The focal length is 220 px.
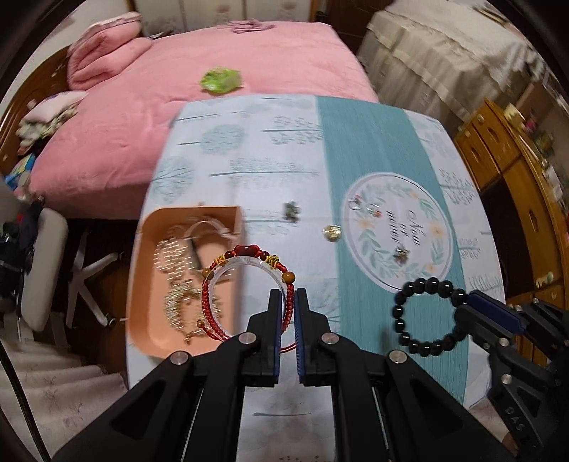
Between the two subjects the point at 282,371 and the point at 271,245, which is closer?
the point at 282,371

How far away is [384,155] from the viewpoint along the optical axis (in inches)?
13.68

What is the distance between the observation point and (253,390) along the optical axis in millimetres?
212

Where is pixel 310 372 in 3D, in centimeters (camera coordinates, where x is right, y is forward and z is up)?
(0.9, 6.6, -4.6)

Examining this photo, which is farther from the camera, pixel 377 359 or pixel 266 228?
pixel 266 228

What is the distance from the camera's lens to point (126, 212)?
26.41 inches

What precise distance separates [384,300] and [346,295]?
5.5cm

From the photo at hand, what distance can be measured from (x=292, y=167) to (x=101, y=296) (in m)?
1.165

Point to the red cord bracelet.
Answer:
[245,284]

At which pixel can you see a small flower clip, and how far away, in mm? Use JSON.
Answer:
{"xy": [291, 210], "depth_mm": 283}

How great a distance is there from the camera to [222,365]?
6.5cm

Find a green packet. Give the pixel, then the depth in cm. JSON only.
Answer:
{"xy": [221, 80], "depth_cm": 55.6}

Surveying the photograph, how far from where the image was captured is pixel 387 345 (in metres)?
0.234

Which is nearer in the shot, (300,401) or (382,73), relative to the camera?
(300,401)

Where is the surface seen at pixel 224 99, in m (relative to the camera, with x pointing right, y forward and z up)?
(-0.130, 0.400, 0.315)

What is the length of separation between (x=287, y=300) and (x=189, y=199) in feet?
0.810

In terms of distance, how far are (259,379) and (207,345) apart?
0.638ft

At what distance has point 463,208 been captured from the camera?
317mm

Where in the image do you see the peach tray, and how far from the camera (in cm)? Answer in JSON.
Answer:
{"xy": [149, 284], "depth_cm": 24.6}

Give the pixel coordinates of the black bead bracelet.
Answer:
(423, 316)

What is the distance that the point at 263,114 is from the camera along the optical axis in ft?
1.235

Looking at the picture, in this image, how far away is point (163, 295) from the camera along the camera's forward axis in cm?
24.7
